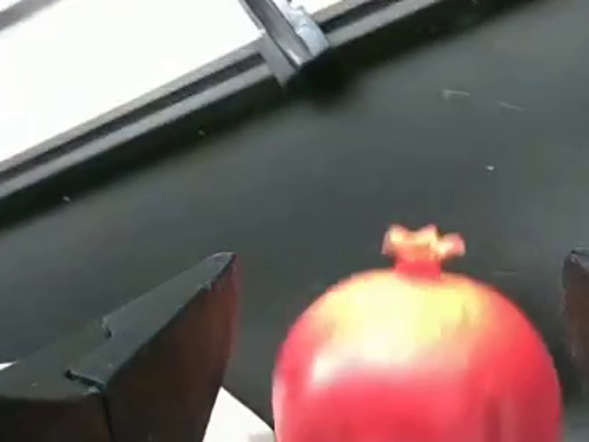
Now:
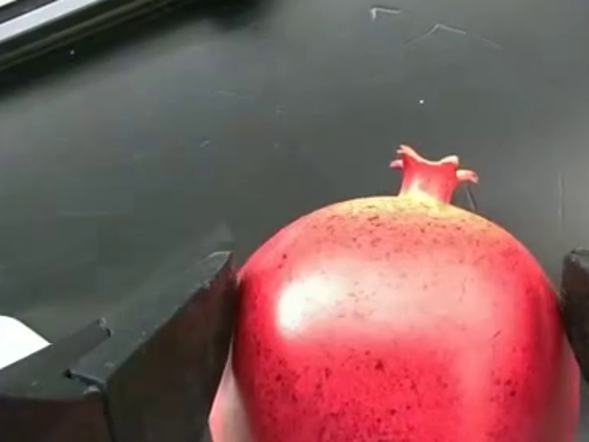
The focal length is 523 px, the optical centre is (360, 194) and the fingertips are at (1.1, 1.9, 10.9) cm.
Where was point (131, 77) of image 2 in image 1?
[247, 153]
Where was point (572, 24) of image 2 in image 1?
out of view
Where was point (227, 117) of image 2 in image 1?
[321, 184]
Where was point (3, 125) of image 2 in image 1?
[147, 191]
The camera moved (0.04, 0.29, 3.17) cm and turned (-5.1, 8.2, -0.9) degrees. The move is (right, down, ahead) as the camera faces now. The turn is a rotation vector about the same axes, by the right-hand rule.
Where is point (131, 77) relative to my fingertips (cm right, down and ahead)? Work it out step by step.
In image 1: (247, 153)
Lens distortion: small
Corrected for the turn = (247, 153) rotated by (5.1, -8.2, 0.9) degrees = (165, 100)
Parallax in x = 165 − 131 = 34 px
Pixels from centre = 165 − 360 = -195 px
Depth = (focal length × move right − pixels from centre × move ahead) / parallax = (523 × 0.04 − (-195) × 3.17) / 34 = (20.92 − (-618.15)) / 34 = 639.07 / 34 = 18.8 cm
Right of the camera = (x − centre x) × depth / focal length = (131 − 360) × 18.8 / 523 = -8.2 cm
Down from the camera = (y − centre y) × depth / focal length = (77 − 194) × 18.8 / 523 = -4.2 cm
Offset = (right, down, depth) − fingertips = (-8.2, -4.2, 18.8) − (1.1, 1.9, 10.9) = (-9.3, -6.1, 7.9) cm
Would the fingertips close on that exact spot? no
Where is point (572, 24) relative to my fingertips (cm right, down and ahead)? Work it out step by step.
In image 1: out of view, so can't triangulate
Depth ≈ 15.3 cm
Right of the camera = (x − centre x) × depth / focal length = (572 − 360) × 15.3 / 523 = 6.2 cm
Down from the camera = (y − centre y) × depth / focal length = (24 − 194) × 15.3 / 523 = -5.0 cm
Offset = (right, down, depth) − fingertips = (6.2, -5.0, 15.3) − (1.1, 1.9, 10.9) = (5.1, -6.9, 4.4) cm
Would the fingertips close on that exact spot? no
